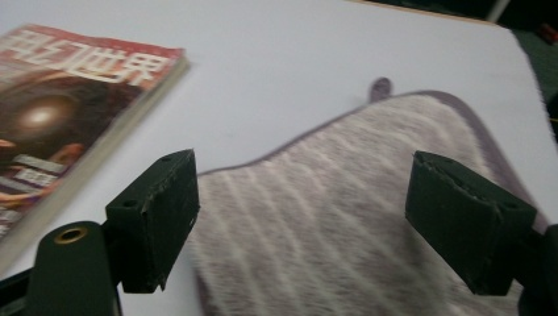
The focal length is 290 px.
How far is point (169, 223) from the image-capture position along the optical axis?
0.257 feet

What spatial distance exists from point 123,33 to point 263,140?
206mm

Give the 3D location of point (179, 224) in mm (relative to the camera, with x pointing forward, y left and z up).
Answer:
(85, 29, -20)

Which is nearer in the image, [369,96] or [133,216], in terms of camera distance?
[133,216]

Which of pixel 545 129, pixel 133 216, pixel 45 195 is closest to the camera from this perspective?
pixel 133 216

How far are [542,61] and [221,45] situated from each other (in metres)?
1.852

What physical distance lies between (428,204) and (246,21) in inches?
11.40

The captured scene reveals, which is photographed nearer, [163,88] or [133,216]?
[133,216]

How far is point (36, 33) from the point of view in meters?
0.274

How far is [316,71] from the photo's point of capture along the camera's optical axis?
0.847ft

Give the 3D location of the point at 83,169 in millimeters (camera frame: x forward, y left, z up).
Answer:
(178, 122, -7)

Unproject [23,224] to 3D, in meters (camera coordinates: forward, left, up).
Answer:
(0.153, 0.138, -0.036)

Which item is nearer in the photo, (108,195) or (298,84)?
(108,195)

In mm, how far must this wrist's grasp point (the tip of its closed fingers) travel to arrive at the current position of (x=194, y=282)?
84

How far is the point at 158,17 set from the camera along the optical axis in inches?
12.31

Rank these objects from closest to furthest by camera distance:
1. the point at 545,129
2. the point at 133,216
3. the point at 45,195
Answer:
the point at 133,216 → the point at 45,195 → the point at 545,129

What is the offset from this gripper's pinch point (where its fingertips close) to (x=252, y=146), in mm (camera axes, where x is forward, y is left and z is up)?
(90, 28, 14)

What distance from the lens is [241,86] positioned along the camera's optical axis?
0.243 meters

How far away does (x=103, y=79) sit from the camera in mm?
232

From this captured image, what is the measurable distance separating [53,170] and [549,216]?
1.006 ft

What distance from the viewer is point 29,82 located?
230mm

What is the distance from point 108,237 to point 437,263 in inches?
3.84

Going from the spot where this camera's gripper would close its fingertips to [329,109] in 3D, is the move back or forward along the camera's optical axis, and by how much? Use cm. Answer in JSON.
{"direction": "forward", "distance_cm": 11.5}

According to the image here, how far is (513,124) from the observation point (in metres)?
0.224

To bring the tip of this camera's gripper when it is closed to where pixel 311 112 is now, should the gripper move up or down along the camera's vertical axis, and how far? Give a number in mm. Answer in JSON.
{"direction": "up", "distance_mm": 42}

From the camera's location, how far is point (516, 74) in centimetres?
26.5

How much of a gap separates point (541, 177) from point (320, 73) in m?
0.179
